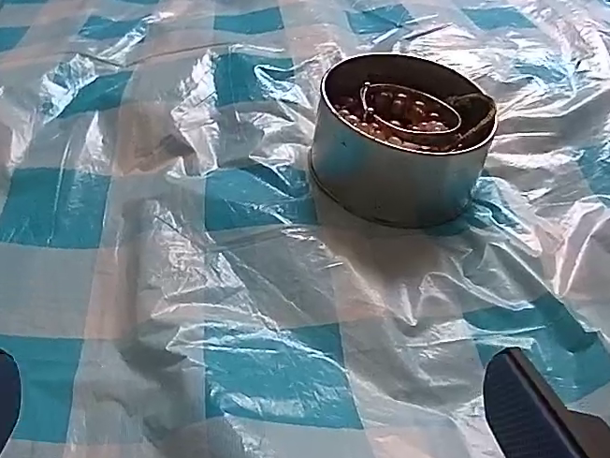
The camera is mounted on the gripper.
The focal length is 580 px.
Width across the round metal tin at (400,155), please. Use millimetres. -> 89 millimetres
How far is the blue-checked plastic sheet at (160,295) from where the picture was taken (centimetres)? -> 25 centimetres
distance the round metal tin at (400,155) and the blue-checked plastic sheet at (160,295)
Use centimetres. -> 13 centimetres
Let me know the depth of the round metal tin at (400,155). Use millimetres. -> 267 millimetres
